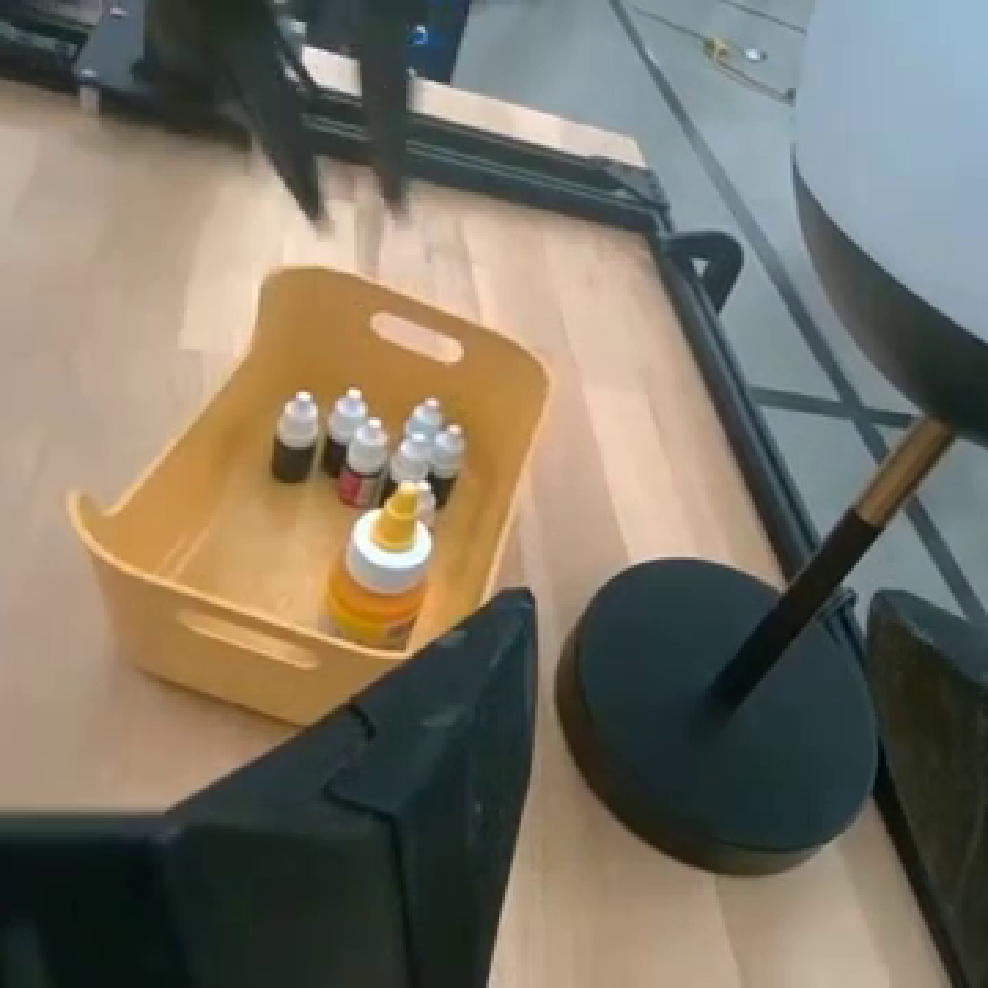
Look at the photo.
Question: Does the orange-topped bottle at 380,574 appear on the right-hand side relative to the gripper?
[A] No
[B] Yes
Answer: A

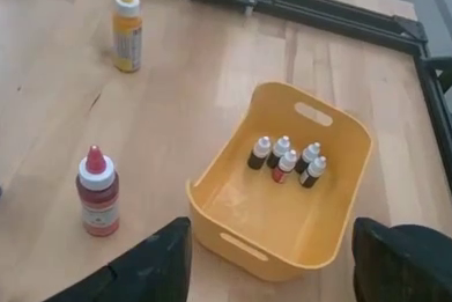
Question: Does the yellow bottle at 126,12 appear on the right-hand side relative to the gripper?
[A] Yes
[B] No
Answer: B

